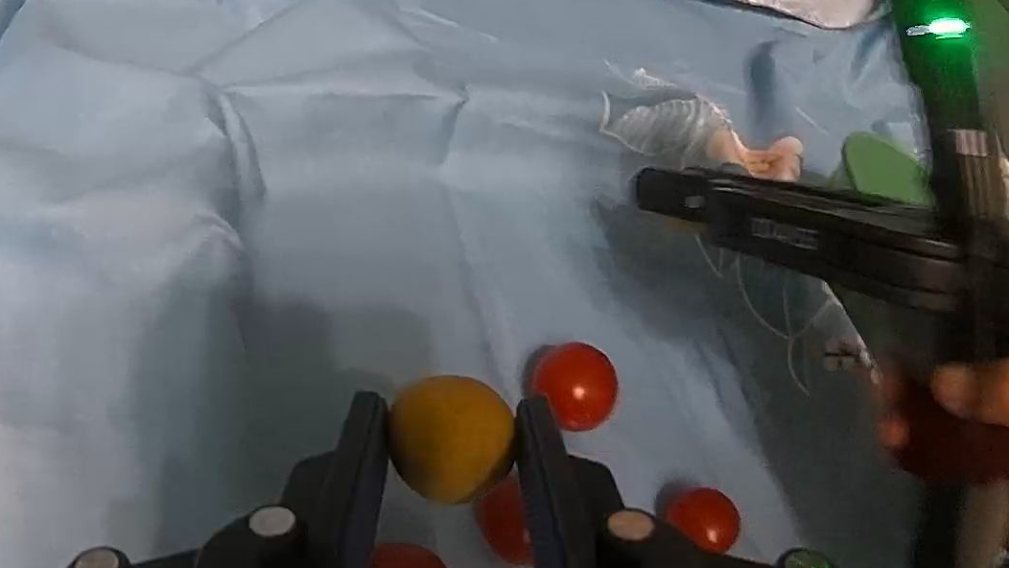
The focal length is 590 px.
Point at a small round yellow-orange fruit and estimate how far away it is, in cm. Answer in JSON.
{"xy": [450, 439], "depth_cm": 10.6}
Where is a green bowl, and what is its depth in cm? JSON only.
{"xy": [884, 171], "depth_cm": 33.6}
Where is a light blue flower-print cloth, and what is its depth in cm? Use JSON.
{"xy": [266, 118], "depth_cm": 22.5}
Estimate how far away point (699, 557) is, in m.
0.070
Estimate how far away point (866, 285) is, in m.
0.130
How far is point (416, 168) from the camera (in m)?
0.261
